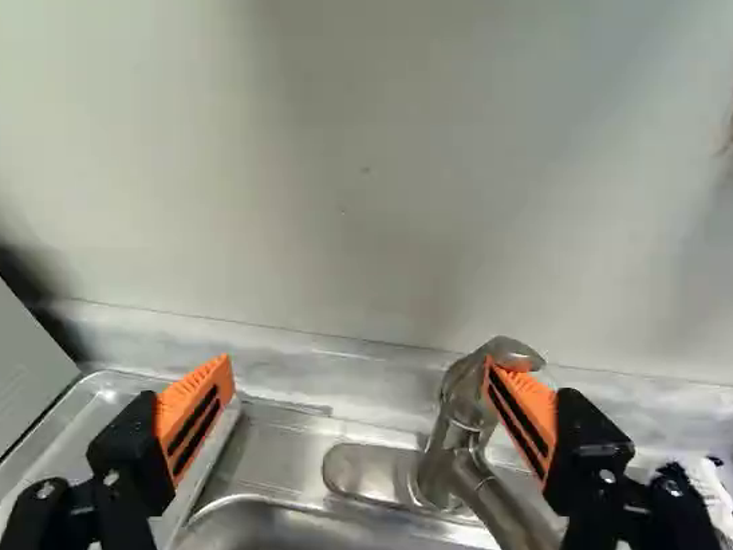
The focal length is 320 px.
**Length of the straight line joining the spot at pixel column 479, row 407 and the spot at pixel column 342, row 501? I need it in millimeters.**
208

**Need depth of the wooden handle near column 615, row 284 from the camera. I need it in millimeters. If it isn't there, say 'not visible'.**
not visible

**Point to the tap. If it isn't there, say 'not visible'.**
column 458, row 448

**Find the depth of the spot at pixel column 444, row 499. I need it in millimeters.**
302

